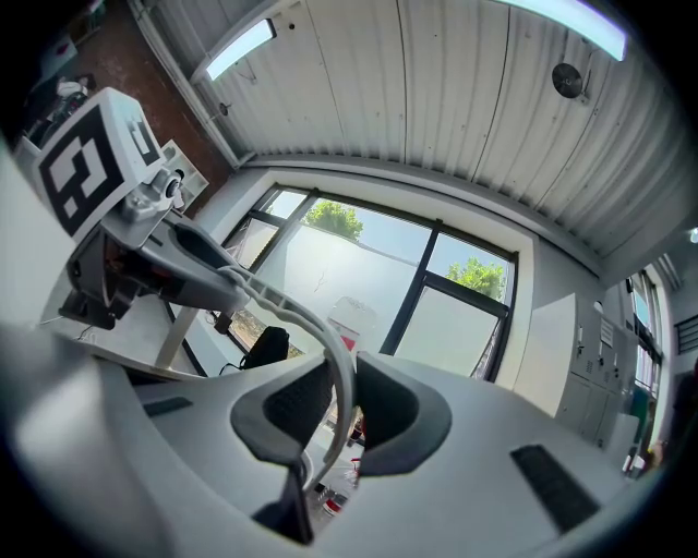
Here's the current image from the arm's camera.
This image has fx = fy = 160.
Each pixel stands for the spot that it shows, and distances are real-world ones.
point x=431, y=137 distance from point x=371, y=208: 1.0 metres
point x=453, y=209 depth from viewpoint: 1.4 metres
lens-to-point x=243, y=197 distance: 2.1 metres
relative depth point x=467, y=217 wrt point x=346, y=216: -0.6 metres
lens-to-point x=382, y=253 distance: 1.6 metres
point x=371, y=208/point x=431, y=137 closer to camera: point x=431, y=137
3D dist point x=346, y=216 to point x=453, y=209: 1.2 metres
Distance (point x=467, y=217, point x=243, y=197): 2.9 metres
